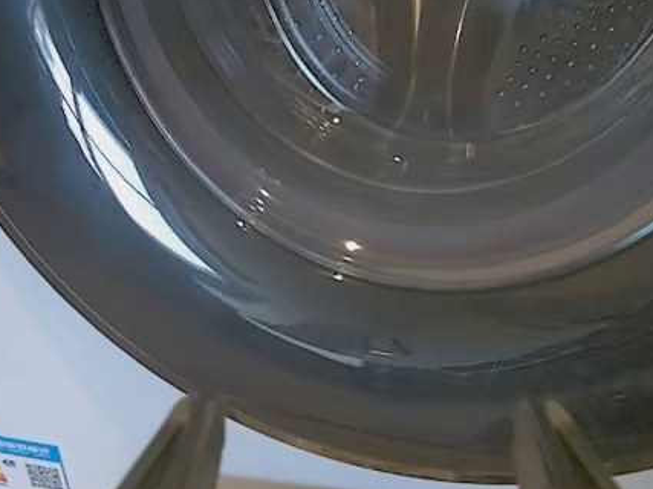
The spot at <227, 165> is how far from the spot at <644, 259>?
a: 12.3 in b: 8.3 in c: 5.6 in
b
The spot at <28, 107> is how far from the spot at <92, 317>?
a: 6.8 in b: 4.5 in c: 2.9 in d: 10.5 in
b
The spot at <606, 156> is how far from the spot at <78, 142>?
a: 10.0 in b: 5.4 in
a
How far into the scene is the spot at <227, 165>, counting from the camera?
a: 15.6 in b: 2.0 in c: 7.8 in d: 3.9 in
a
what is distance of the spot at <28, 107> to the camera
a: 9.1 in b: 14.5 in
b
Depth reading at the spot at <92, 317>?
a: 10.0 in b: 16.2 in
b
